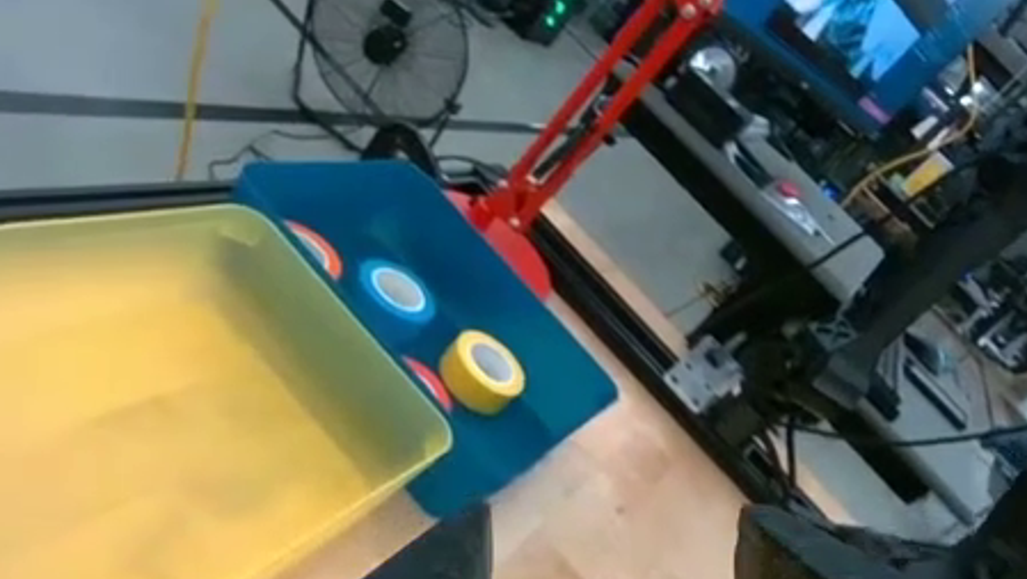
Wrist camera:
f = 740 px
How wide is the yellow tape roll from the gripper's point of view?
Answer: 0.058 m
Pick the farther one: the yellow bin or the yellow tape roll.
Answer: The yellow tape roll
